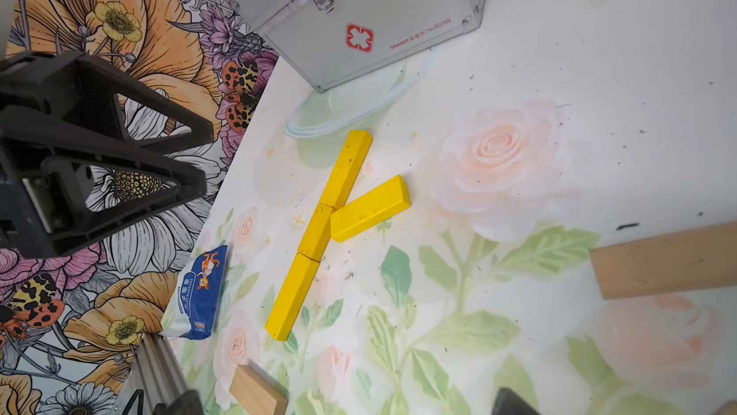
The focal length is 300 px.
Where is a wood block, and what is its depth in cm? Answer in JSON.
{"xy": [685, 261], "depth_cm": 14.8}
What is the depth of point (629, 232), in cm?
17.4
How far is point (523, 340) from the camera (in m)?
0.19
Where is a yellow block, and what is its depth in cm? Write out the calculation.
Position in the image: (385, 201)
Opposite edges: (330, 230), (407, 189)
Span in the image = √((407 - 330)² + (230 - 189)²) = 87 px
True span ≈ 9.2 cm
Depth = focal length × true span / span in the image = 300 × 9.2 / 87 = 31.7 cm
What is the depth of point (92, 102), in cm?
19.2
